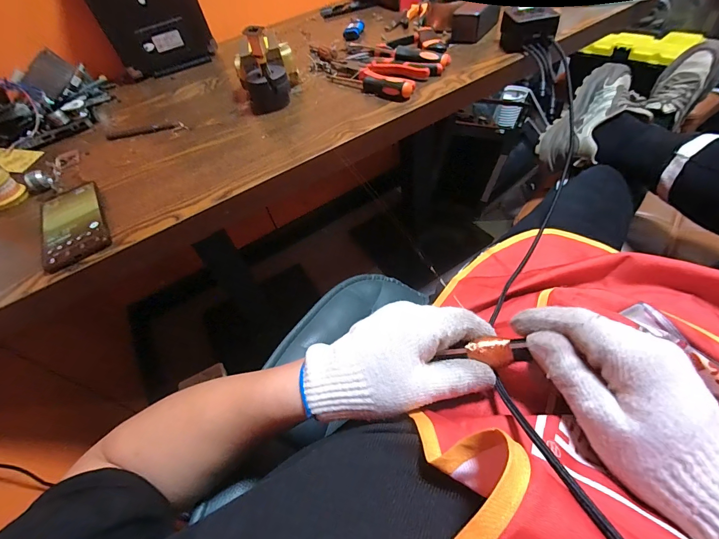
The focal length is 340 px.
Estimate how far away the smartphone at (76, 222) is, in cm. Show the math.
Edges: (41, 257), (110, 230)
True size across the view: about 9.3 cm
Size in pixels = sqrt((110 - 41)^2 + (257 - 230)^2) = 74 px
Depth = focal length * true size / size in pixels = 340 * 9.3 / 74 = 42.7 cm
